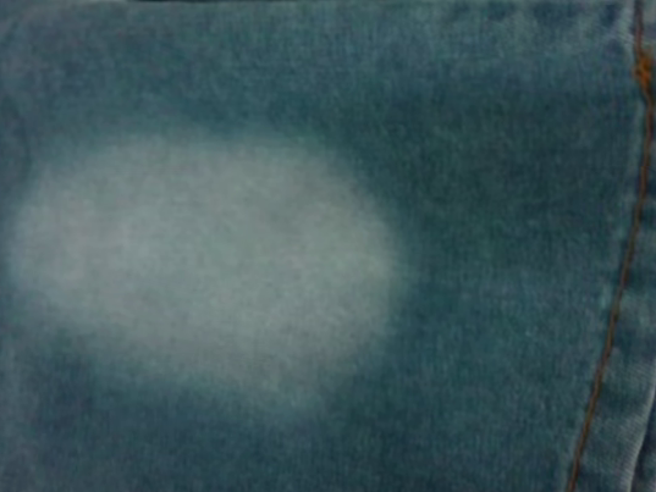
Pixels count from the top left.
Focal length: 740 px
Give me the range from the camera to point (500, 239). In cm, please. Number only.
21.6
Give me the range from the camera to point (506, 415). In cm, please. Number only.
20.6
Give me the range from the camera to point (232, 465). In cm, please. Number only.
25.0
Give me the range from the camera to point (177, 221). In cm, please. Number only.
28.0
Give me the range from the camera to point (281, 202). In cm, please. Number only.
25.8
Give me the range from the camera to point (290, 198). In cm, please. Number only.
25.6
